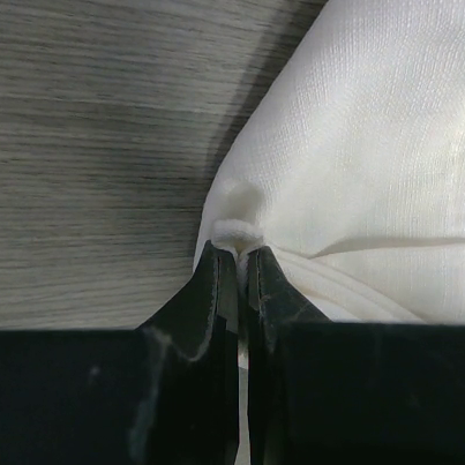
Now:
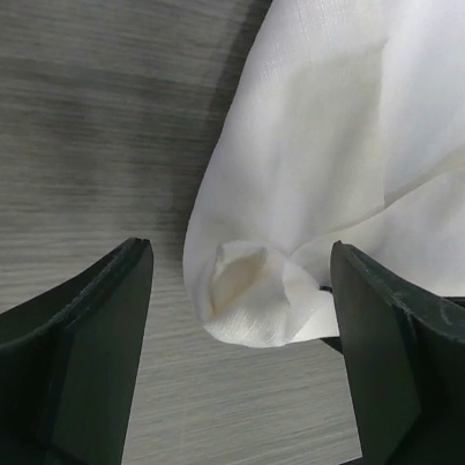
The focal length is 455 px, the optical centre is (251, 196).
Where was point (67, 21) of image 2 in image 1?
[55, 43]
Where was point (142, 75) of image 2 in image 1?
[154, 106]
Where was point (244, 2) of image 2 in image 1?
[288, 6]
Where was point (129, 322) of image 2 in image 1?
on the gripper
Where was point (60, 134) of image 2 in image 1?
[51, 180]
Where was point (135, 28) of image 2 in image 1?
[145, 48]
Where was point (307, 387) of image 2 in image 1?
hidden
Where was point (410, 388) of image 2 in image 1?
on the gripper
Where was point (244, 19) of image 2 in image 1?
[288, 30]
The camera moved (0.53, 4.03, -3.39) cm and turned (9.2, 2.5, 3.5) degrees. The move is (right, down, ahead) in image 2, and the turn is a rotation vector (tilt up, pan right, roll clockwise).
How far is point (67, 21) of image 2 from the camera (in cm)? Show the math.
Same point in image 1: (55, 43)
Lens distortion: small
Without the rotation = (55, 43) rotated by (-9.2, -2.5, -3.5) degrees = (32, 131)
Disparity in y = 131 - 21 = 110 px
Pixels from centre = 131 - 196 = -65 px
Depth = (focal length * move down - pixels from centre * move ahead) / disparity = (455 * 4.03 - (-65) * (-3.39)) / 110 = (1833.65 - 220.35) / 110 = 1613.3 / 110 = 14.7 cm
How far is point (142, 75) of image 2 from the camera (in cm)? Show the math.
Same point in image 1: (154, 106)
Lens distortion: small
Without the rotation = (154, 106) rotated by (-9.2, -2.5, -3.5) degrees = (132, 186)
Disparity in y = 186 - 75 = 111 px
Pixels from centre = 186 - 196 = -10 px
Depth = (focal length * move down - pixels from centre * move ahead) / disparity = (455 * 4.03 - (-10) * (-3.39)) / 111 = (1833.65 - 33.9) / 111 = 1799.75 / 111 = 16.2 cm
